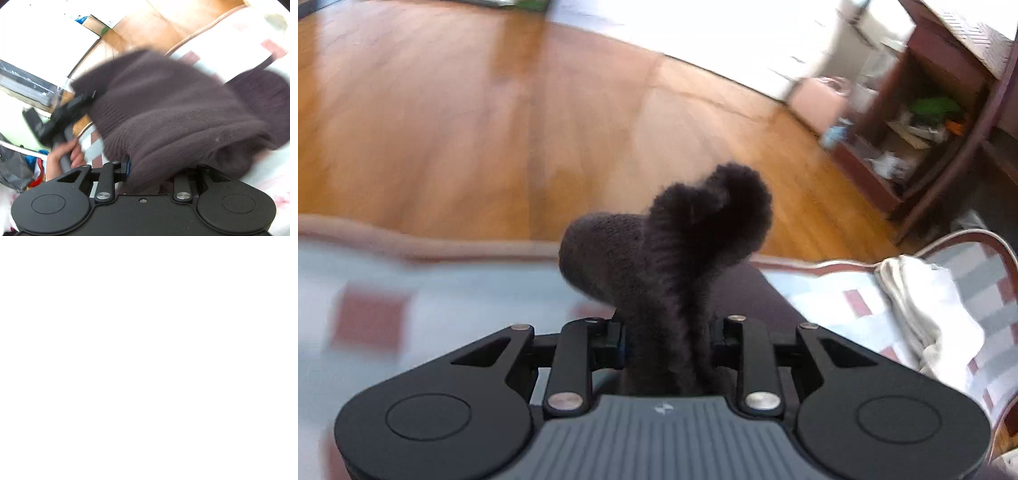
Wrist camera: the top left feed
Between the checked bed cover near (235, 36) and pixel (155, 20), which is at greater depth? Answer in JSON. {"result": "pixel (155, 20)"}
Please tell me whether pixel (98, 21) or pixel (81, 44) is farther from the camera. Answer in JSON. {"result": "pixel (81, 44)"}
What distance separates pixel (105, 226) from the camera, in centimetres? Answer in JSON. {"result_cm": 3.9}
I want to know how far pixel (90, 30) is from the camera. Answer in centimetres. Answer in JSON. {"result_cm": 109.2}
From the camera, how far is pixel (69, 58), in centimetres? Answer in JSON. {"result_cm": 134.0}
What's the camera depth reading for pixel (55, 54), in centimetres? Answer in JSON. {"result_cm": 124.1}
